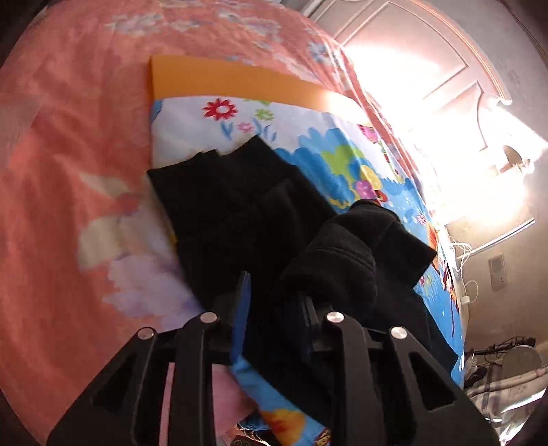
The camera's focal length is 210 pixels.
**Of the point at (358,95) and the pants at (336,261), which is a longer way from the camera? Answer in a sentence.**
Between the point at (358,95) and the pants at (336,261), the one lying at greater depth is the point at (358,95).

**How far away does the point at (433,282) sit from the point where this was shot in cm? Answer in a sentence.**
The distance between the lens and the point at (433,282) is 36 cm.

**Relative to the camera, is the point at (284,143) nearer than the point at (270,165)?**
No.

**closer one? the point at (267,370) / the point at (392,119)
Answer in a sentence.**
Of the point at (392,119) and the point at (267,370), the one nearer the lens is the point at (267,370).

